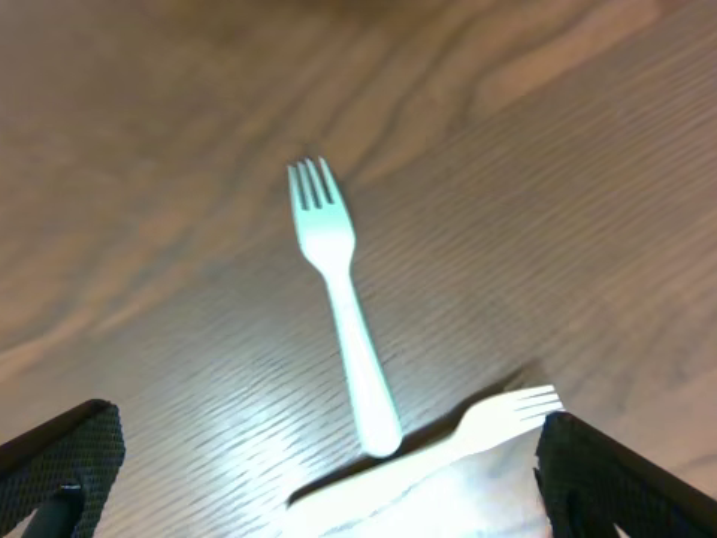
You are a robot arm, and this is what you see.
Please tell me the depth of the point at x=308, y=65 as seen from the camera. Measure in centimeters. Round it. I'd say 23cm.
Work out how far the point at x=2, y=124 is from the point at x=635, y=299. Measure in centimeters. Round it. About 33cm.
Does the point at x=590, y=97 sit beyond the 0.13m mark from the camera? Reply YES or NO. YES
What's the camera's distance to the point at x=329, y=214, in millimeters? That's 229mm.
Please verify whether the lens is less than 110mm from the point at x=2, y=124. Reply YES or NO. NO
